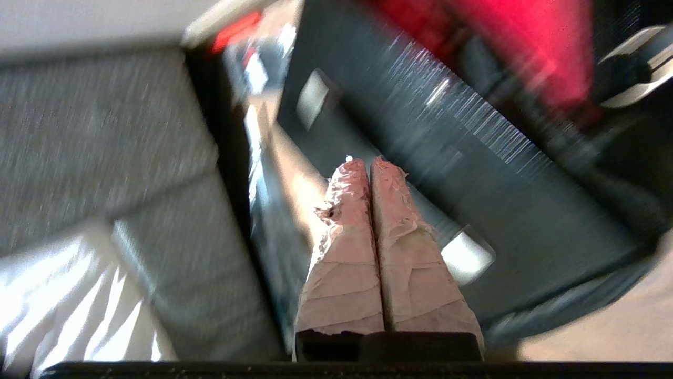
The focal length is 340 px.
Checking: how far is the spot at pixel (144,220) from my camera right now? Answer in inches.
25.1
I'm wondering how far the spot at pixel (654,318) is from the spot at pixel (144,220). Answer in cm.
72.8
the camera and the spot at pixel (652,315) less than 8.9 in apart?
no
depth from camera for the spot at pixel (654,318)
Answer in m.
0.285
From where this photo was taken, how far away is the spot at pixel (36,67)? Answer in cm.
49.8
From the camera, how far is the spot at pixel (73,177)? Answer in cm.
53.8
